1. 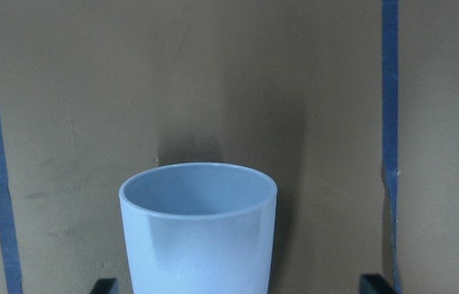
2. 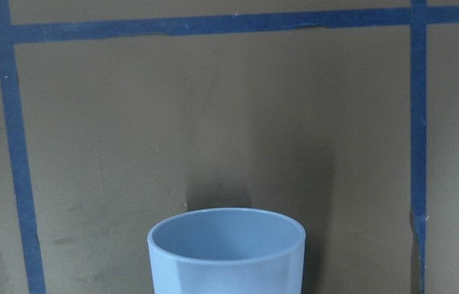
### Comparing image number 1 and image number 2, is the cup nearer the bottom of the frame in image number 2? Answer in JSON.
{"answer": "yes"}

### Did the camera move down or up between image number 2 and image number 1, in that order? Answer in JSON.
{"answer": "down"}

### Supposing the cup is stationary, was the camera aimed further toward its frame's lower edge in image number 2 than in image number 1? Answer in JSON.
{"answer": "no"}

